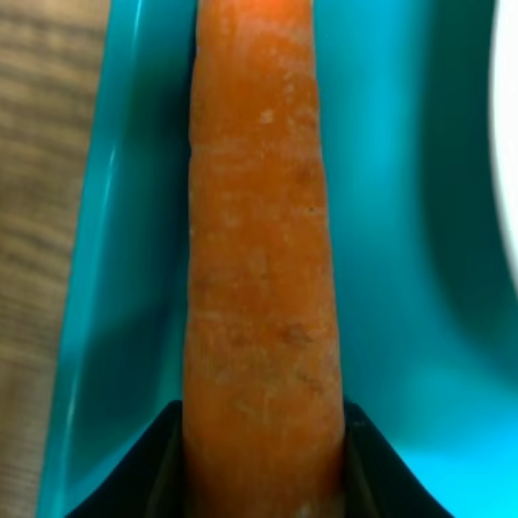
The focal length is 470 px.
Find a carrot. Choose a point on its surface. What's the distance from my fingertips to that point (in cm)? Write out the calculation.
Where the fingertips would meet: at (257, 425), depth ≈ 9.5 cm
Carrot: at (262, 354), depth ≈ 6.8 cm
Forward = object depth − fingertip depth = 6.8 − 9.5 = -2.7 cm
Right of the fingertips ≈ 0.1 cm
Down from the fingertips ≈ -2.0 cm
Total distance = √(forward² + right² + down²) = √((-2.7)² + 0.1² + (-2.0)²) = 3.4 cm
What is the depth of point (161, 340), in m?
0.093
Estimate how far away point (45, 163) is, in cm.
9.3
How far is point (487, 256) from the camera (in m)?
0.086
